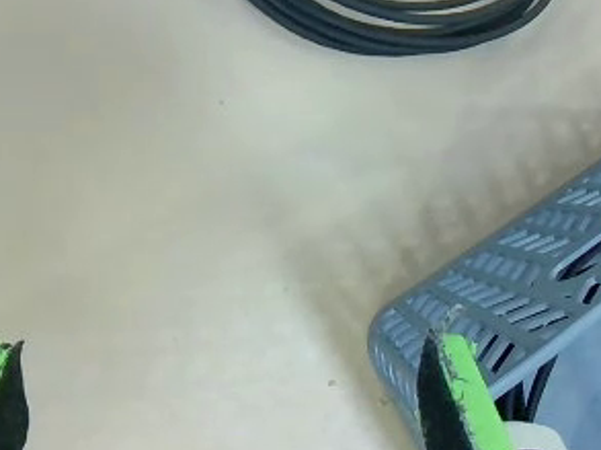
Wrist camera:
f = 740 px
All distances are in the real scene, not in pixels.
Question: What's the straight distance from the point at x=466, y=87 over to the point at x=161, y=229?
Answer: 5.7 inches

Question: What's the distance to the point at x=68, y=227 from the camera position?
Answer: 11.5 inches

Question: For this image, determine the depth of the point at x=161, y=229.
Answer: 11.7 inches

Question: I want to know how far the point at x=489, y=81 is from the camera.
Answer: 12.5 inches

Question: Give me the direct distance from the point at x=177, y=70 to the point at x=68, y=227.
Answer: 3.1 inches

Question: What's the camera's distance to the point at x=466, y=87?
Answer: 12.4 inches

